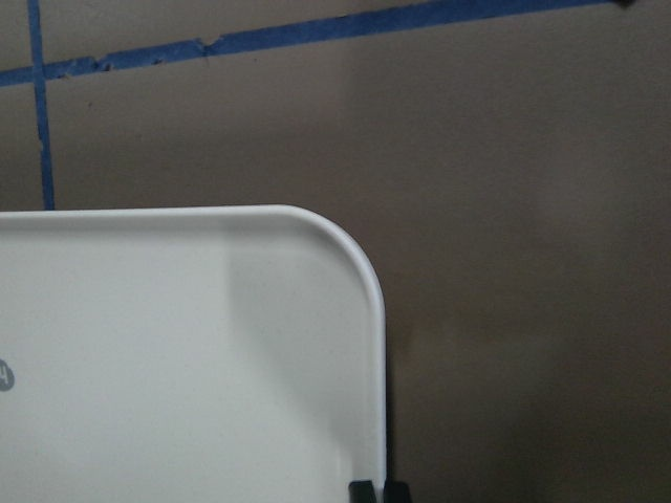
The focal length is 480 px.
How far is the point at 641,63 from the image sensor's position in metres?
0.180

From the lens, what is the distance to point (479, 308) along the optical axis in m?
0.214

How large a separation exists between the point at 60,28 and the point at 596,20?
0.292 metres

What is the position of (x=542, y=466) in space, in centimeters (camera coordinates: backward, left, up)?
(-21.2, -9.0, -9.5)

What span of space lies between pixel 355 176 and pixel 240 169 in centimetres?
6.5

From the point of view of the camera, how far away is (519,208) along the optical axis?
0.203m

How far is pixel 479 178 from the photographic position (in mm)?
208

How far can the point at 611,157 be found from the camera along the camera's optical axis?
0.616 feet

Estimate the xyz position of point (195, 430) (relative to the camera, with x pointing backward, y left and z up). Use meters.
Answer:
(-0.202, 0.059, -0.075)

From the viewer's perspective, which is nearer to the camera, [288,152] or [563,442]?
[563,442]

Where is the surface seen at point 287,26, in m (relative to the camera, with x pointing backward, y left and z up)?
(-0.234, 0.024, 0.108)

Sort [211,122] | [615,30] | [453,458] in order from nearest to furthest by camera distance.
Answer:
[615,30], [453,458], [211,122]

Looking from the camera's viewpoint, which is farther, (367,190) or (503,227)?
(367,190)

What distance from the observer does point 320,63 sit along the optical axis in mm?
230

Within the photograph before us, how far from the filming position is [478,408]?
8.65 inches

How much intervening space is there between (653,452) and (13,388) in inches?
11.08

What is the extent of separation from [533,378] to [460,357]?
0.102 ft

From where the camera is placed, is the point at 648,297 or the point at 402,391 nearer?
the point at 648,297

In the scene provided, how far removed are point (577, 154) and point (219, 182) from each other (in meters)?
0.172

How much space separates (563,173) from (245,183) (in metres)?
0.151

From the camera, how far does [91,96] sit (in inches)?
11.39

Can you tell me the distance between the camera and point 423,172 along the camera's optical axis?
0.712 feet

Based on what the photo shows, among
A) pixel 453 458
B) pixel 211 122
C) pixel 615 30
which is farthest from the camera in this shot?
pixel 211 122
